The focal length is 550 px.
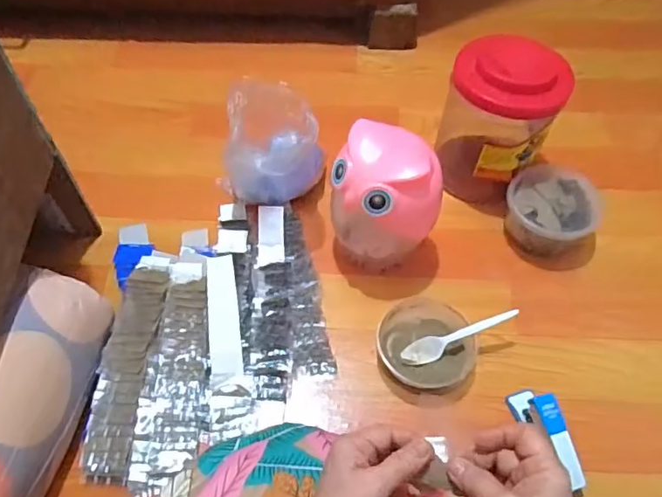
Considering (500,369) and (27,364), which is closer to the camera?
(27,364)

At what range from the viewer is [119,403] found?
0.578 m

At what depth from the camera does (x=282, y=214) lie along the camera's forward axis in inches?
29.73

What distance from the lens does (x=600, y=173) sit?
2.677 ft

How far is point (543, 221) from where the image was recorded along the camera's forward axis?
0.714m

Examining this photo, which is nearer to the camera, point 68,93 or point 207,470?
point 207,470

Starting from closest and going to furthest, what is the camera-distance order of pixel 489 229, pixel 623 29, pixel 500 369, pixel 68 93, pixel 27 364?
pixel 27 364
pixel 500 369
pixel 489 229
pixel 68 93
pixel 623 29

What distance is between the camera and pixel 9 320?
522 millimetres

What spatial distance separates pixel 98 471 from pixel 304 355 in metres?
0.257

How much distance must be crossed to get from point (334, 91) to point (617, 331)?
55.3 cm

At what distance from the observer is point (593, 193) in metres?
0.723

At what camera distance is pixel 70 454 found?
1.868ft

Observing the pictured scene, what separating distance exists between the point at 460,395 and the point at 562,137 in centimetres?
47.1

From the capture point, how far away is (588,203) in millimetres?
718

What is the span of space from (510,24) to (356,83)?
36.3 centimetres

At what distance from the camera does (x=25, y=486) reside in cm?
49.3

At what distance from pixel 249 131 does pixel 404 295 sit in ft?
0.954

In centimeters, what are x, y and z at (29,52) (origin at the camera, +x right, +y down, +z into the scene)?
(-52.1, -33.6, 95.0)

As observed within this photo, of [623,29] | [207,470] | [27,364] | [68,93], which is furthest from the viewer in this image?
[623,29]

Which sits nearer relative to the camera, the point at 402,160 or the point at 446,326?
the point at 402,160

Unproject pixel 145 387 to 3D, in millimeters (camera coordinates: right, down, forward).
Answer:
(-207, 155, 590)

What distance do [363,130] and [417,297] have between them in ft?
0.736

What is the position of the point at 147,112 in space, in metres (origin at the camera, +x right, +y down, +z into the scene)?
(-0.311, -0.229, 0.930)
